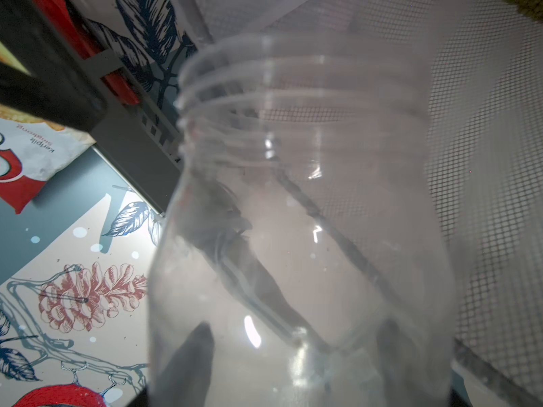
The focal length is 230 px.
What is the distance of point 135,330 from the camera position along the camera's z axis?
1.426ft

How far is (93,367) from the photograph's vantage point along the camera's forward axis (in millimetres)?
432

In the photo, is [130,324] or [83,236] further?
[130,324]

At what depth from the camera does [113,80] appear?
21.3cm

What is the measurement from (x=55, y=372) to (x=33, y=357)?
0.042m

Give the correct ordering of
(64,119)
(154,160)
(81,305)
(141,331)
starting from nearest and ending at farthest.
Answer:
(64,119), (154,160), (81,305), (141,331)

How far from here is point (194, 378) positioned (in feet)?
0.228

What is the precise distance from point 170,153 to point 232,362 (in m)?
0.203

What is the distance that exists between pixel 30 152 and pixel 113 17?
202 millimetres

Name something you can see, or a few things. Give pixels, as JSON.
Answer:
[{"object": "clear lidless jar", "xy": [301, 211]}]

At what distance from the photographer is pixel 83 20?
20.1 cm

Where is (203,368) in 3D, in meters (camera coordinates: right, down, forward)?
(-0.020, 0.047, 0.073)

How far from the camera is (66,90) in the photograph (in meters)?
0.079

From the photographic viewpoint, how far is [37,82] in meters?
0.077

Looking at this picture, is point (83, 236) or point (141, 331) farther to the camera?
point (141, 331)

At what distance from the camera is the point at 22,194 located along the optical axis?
1.035 feet

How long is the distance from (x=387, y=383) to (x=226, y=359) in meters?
0.213

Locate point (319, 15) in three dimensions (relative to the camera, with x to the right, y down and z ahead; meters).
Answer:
(0.032, -0.115, 0.145)
